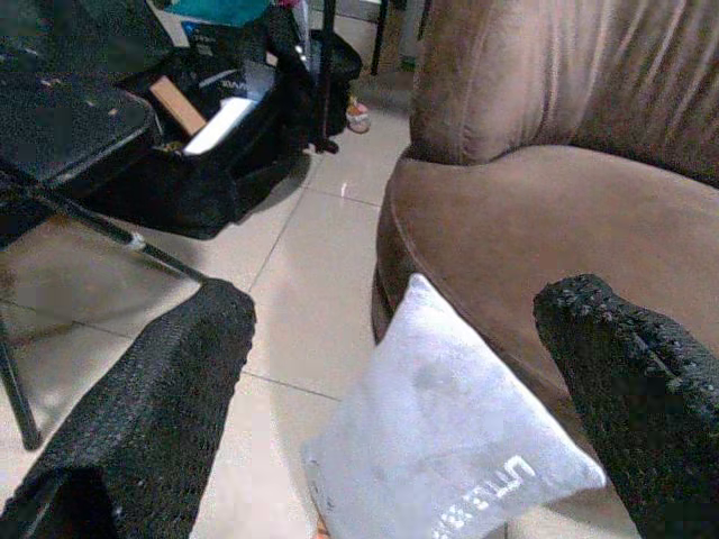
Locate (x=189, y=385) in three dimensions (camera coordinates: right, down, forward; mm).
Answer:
(-27, 19, 72)

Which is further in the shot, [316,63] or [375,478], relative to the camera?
[316,63]

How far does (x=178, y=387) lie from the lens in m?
0.07

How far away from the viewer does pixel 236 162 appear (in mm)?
1001

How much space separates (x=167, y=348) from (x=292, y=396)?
2.562 ft

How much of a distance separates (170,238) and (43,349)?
1.106 feet

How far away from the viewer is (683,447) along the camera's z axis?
6.3 centimetres

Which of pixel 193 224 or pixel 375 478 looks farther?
pixel 193 224

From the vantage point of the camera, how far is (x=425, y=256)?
590 millimetres

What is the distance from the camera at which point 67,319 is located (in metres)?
0.87

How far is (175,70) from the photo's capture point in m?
1.23

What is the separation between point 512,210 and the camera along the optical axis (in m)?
0.61

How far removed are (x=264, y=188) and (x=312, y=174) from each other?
7.36 inches

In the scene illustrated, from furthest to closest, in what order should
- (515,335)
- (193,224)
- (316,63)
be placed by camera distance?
(316,63) → (193,224) → (515,335)

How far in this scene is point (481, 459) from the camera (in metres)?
0.44

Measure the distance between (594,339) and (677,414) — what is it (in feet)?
0.07

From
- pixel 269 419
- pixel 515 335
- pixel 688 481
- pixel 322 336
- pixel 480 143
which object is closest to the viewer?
pixel 688 481

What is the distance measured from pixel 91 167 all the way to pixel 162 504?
65.6 centimetres

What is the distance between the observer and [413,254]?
1.968ft

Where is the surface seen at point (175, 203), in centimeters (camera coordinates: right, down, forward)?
(-38.7, -12.9, 96.6)

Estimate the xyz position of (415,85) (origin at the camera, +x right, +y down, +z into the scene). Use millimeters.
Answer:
(83, -255, 645)

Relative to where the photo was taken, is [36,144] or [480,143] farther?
[480,143]

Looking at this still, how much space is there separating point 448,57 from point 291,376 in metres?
0.59
